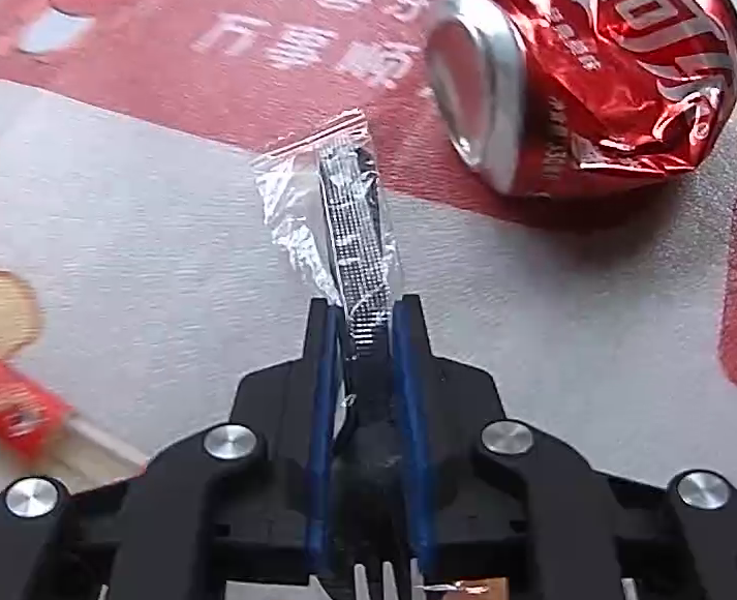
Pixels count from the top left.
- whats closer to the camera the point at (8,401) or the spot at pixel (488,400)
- the spot at pixel (488,400)
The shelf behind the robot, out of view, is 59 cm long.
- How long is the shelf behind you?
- The shelf behind me is 59 cm long.
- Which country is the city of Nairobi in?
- Nairobi is in Kenya.
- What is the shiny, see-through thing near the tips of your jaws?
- It's a small clear plastic zip bag with something dark inside.
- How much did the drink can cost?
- I can't tell from a photo.
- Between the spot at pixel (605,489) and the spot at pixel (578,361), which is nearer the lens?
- the spot at pixel (605,489)
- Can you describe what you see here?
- My black gripper with blue-lined jaws is at a small clear zip bag holding a dark item, with a crushed red can nearby on a red and white printed surface.
